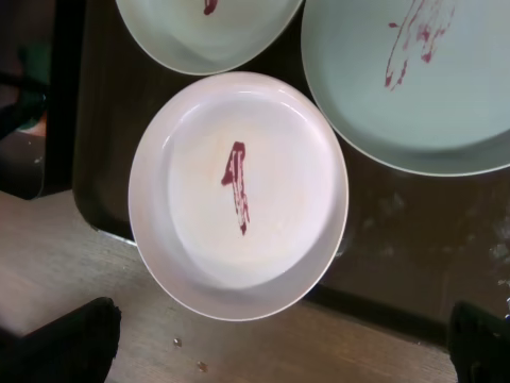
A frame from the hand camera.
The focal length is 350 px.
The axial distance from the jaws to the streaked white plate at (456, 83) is 16.4 centimeters.
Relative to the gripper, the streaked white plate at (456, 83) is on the right.
